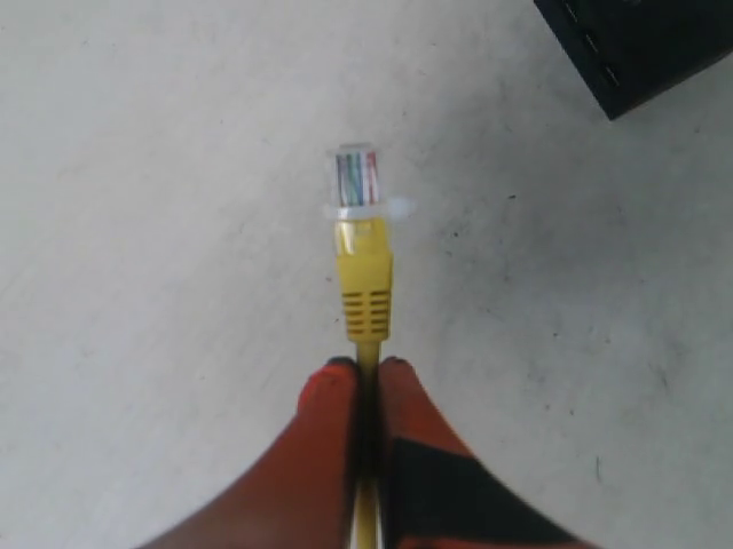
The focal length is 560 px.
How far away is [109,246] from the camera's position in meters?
0.188

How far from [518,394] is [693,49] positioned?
5.14 inches

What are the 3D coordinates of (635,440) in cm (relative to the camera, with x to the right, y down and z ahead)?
(9.1, 6.4, 19.1)

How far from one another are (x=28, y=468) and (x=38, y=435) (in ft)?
0.033

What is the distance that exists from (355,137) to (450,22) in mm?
58

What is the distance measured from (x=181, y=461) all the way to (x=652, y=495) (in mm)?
154

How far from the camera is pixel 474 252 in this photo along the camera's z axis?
7.79 inches

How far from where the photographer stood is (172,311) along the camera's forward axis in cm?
18.6

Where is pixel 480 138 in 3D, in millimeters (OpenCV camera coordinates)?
(42, -40, 205)

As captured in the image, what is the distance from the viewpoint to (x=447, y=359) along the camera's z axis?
191 mm

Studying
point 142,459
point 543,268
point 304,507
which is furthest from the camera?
point 543,268

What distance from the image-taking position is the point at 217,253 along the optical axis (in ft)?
0.625

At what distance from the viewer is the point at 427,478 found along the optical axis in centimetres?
7.4

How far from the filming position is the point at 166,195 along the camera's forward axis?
19.3 cm

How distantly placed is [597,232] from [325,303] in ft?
0.328

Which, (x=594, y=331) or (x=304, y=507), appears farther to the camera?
(x=594, y=331)

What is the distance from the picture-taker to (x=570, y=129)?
0.685 ft

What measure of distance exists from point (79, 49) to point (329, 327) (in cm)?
13.1

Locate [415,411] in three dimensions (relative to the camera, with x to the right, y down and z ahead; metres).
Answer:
(0.008, 0.026, 0.092)

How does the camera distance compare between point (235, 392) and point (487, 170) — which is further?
point (487, 170)

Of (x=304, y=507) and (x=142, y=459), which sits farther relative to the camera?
(x=142, y=459)

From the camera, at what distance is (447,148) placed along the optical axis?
0.204 metres

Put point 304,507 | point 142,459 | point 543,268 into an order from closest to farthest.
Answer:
point 304,507 < point 142,459 < point 543,268
